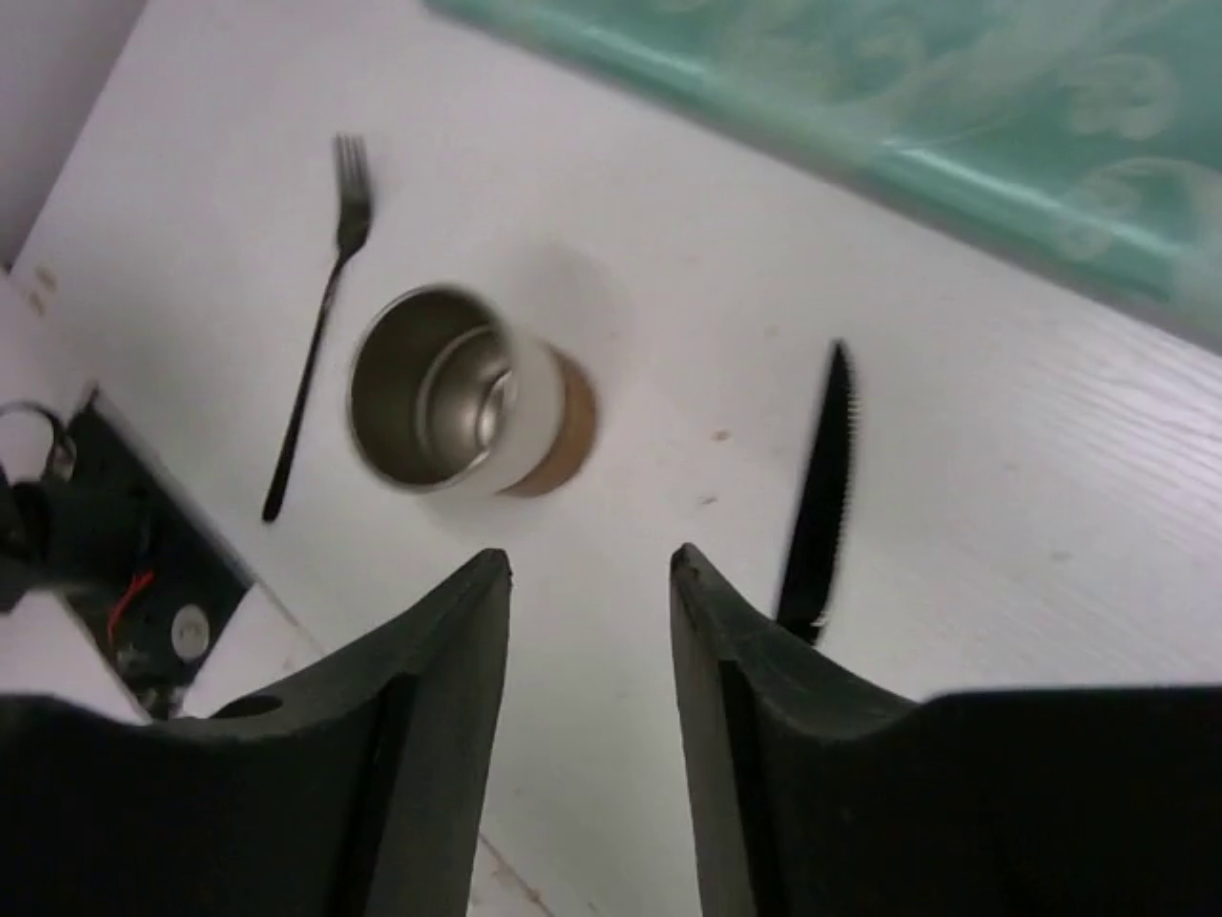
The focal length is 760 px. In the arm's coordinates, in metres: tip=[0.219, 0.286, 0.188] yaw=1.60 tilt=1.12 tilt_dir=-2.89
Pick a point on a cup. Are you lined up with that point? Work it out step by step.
Cup: at (468, 405)
Where the gripper would land if lowered vertically: (779, 587)
Gap right in the picture ≈ -0.120 m
Gap up in the picture ≈ 0.079 m
Picture right, in the arm's axes = (cos(yaw), sin(yaw)) = (cos(1.60), sin(1.60)) = (-0.029, 1.000)
Picture up, in the arm's axes = (-sin(yaw), cos(yaw)) = (-1.000, -0.029)
Move = gap right × picture right + gap up × picture up = -0.120 × (-0.029, 1.000) + 0.079 × (-1.000, -0.029) = (-0.076, -0.122) m
New position = tip + move = (0.219, 0.286) + (-0.076, -0.122) = (0.143, 0.164) m
Length of the move = √((-0.076)² + (-0.122)²) = 0.144 m
Lined up (within 0.02 m)? 0.144 ≥ 0.02, so no
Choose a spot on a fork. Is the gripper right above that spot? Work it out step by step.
Fork: at (350, 148)
Where the gripper would land if lowered vertically: (779, 587)
Gap right in the picture ≈ -0.220 m
Gap up in the picture ≈ 0.244 m
Picture right, in the arm's axes = (cos(yaw), sin(yaw)) = (cos(1.60), sin(1.60)) = (-0.029, 1.000)
Picture up, in the arm's axes = (-sin(yaw), cos(yaw)) = (-1.000, -0.029)
Move = gap right × picture right + gap up × picture up = -0.220 × (-0.029, 1.000) + 0.244 × (-1.000, -0.029) = (-0.238, -0.227) m
New position = tip + move = (0.219, 0.286) + (-0.238, -0.227) = (-0.019, 0.059) m
Length of the move = √((-0.238)² + (-0.227)²) = 0.329 m
Lined up (within 0.02 m)? 0.329 ≥ 0.02, so no
